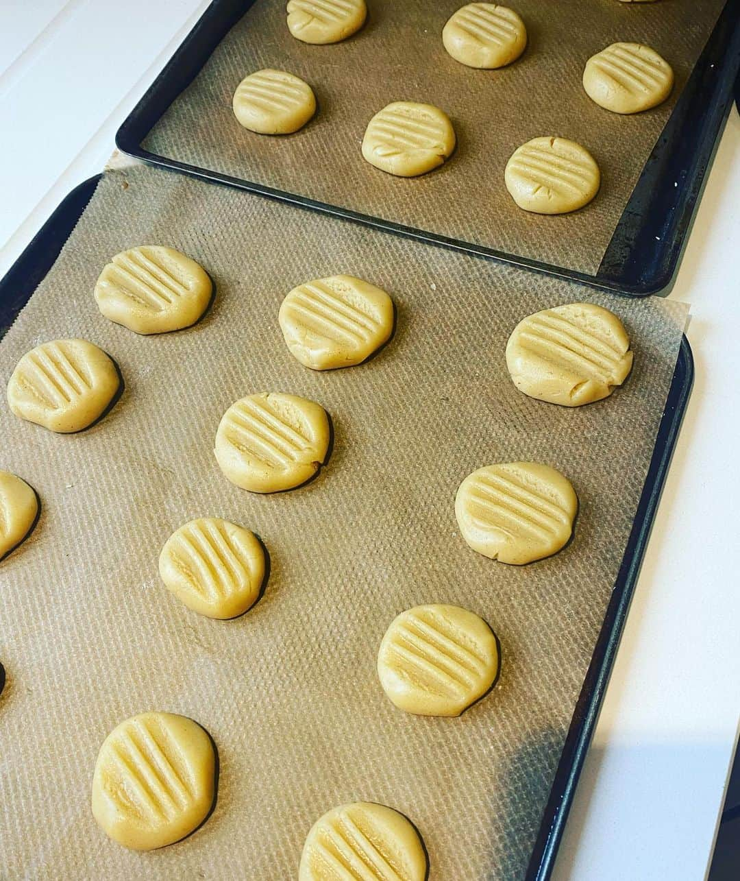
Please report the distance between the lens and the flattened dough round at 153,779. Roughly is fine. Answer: 42 centimetres
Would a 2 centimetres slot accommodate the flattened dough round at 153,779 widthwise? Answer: nope
